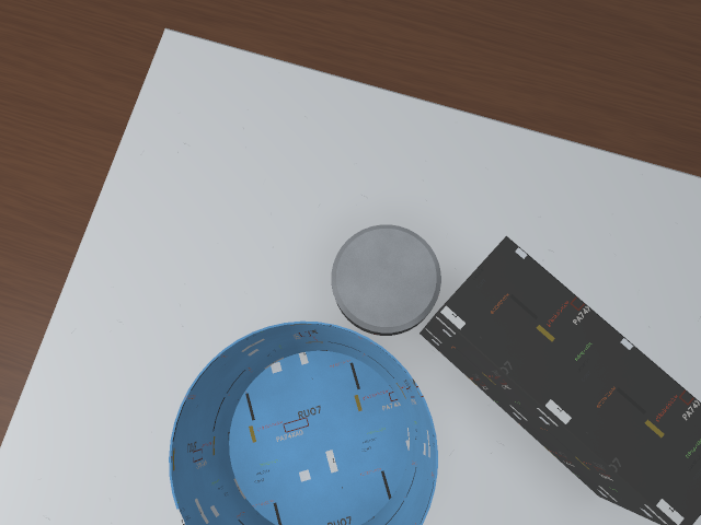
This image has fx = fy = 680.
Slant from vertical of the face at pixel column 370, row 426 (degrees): 90
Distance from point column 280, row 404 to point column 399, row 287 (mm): 132
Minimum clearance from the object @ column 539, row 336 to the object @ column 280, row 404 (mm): 35
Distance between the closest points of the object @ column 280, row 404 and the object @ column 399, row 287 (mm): 17
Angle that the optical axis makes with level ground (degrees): 79
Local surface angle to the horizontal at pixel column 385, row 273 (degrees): 0
